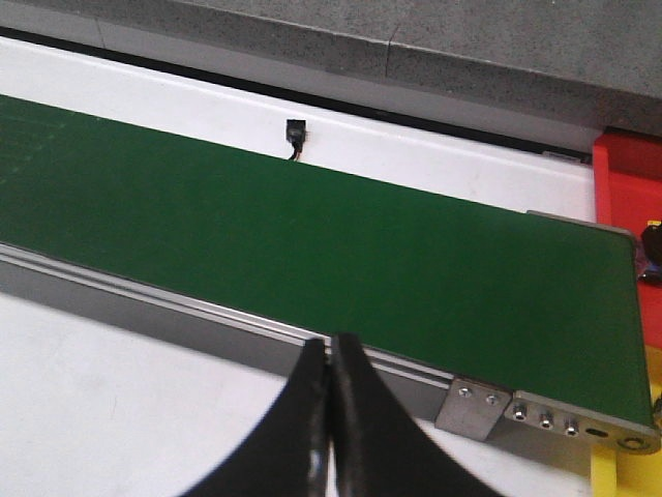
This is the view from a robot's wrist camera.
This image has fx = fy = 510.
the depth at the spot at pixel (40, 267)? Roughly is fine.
0.35 m, roughly.
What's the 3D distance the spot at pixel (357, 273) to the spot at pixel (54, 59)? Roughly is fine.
They're about 0.53 m apart.
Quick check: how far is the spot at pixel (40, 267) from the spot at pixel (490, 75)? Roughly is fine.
Approximately 0.41 m.
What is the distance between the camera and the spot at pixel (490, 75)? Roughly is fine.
About 0.49 m from the camera.
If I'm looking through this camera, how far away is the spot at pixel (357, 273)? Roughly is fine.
Looks like 0.34 m.
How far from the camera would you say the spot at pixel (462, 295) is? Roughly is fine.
Depth: 0.33 m.
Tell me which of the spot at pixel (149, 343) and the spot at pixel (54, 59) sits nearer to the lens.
The spot at pixel (149, 343) is closer.
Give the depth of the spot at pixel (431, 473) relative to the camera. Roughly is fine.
Looks like 0.06 m.
